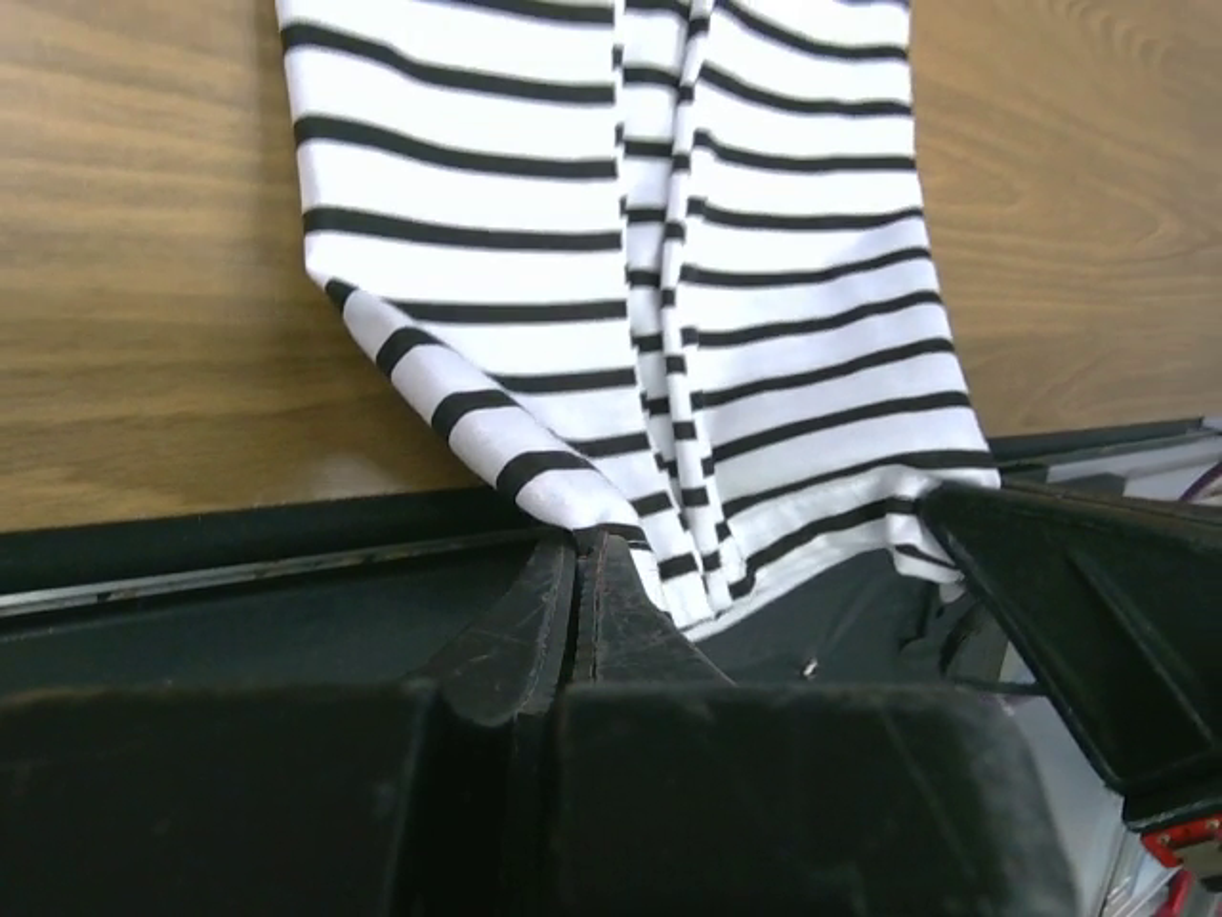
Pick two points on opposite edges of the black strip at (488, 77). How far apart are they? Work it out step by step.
Actual size: about 8.0 cm
Endpoints: (282, 36), (611, 103)
Size in pixels = sqrt((611 - 282)^2 + (103 - 36)^2) = 336 px
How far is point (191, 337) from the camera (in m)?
0.164
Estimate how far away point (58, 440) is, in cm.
15.5
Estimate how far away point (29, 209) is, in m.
0.142
